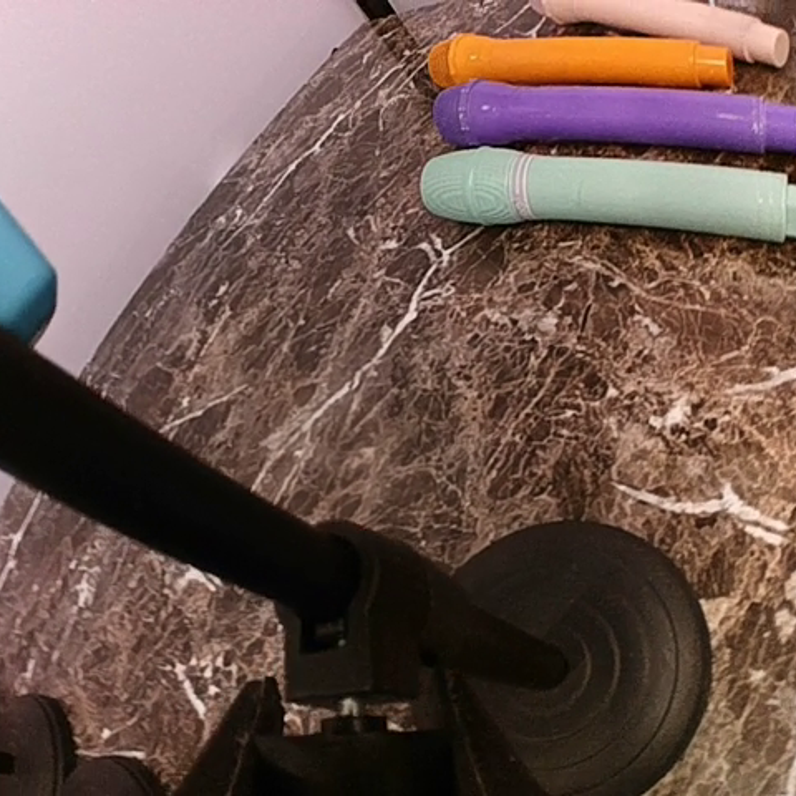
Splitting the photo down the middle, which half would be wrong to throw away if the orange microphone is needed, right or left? Right
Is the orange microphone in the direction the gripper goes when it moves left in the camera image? No
